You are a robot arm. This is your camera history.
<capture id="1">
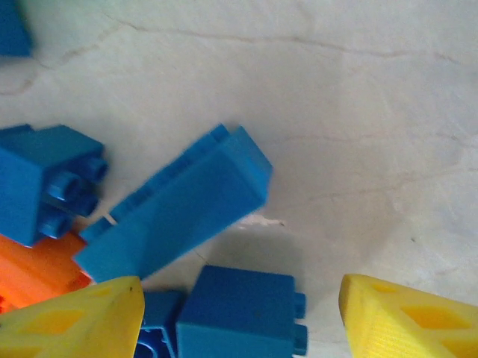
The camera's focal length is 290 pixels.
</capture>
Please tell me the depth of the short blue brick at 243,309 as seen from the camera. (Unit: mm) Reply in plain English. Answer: Roughly 100 mm.
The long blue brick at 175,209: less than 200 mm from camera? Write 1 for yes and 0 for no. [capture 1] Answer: 1
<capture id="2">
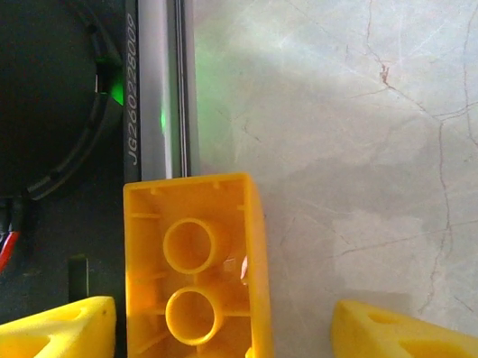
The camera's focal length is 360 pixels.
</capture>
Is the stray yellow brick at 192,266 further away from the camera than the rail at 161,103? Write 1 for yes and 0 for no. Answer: 0
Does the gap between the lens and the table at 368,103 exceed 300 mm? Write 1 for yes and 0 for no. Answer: 0
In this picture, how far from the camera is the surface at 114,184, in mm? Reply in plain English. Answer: 99 mm or so.
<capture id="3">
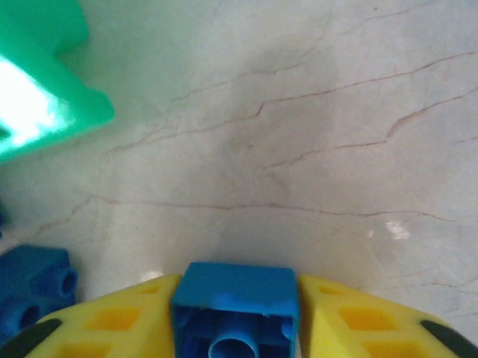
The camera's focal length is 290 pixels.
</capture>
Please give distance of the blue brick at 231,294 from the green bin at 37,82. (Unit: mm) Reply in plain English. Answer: It comes to 62 mm.
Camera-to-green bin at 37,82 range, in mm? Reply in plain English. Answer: It's about 46 mm away.
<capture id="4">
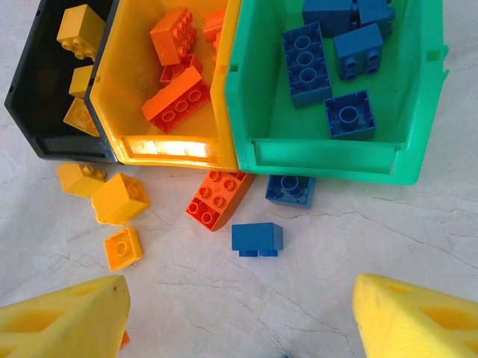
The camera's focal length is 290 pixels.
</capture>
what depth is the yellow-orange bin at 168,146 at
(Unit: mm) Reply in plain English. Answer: Somewhere near 242 mm.
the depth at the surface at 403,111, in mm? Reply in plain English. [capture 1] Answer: The surface at 403,111 sits about 90 mm away.
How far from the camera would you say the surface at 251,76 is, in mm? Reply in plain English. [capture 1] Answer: The surface at 251,76 sits about 95 mm away.
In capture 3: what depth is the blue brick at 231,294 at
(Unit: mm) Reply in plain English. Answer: Roughly 76 mm from the viewpoint.
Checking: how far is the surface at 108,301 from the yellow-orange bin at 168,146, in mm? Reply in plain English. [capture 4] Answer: roughly 174 mm
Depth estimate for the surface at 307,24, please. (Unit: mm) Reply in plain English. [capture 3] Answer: Depth: 73 mm.
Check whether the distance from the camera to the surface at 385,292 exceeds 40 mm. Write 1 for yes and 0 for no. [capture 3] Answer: 1
